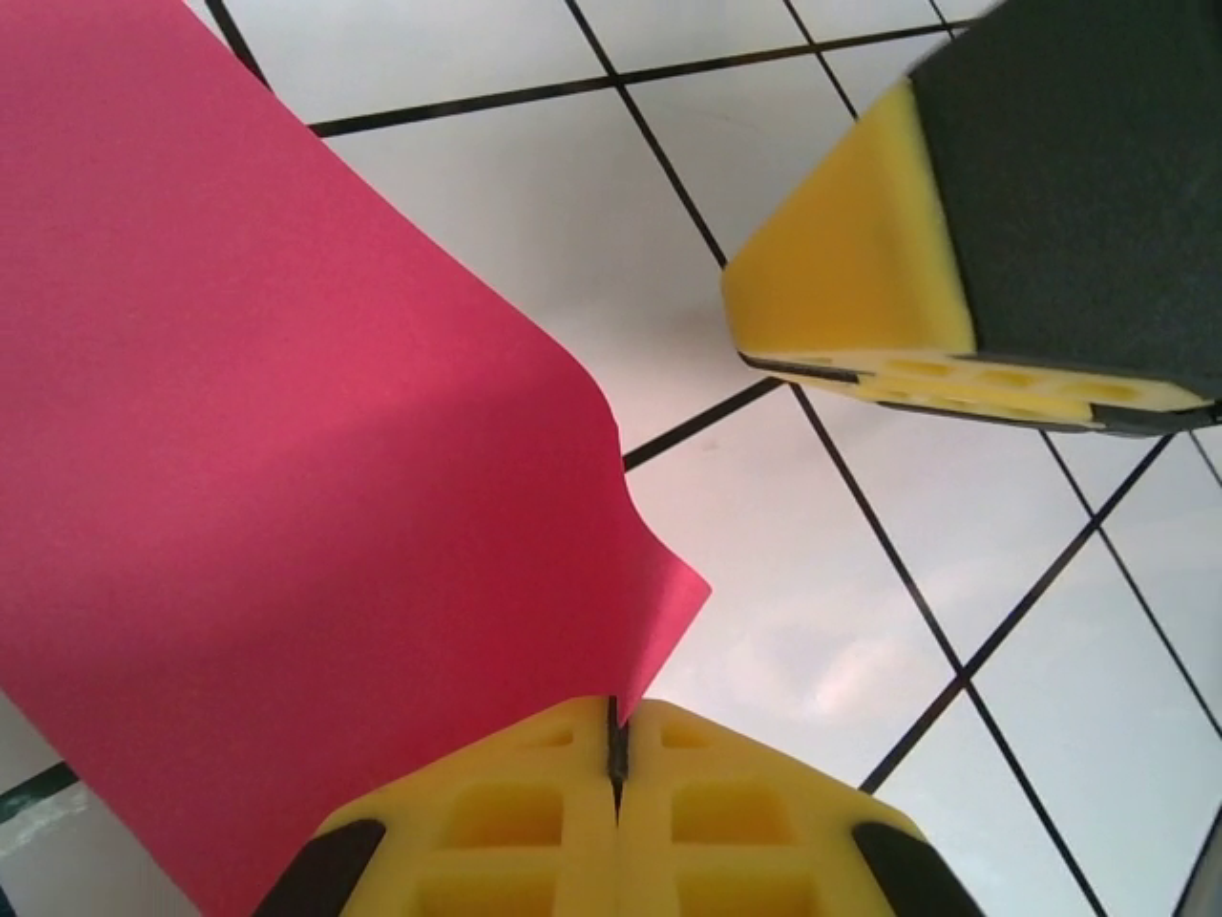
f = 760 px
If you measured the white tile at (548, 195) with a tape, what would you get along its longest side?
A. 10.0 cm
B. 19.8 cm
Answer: A
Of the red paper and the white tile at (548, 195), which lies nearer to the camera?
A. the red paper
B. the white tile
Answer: A
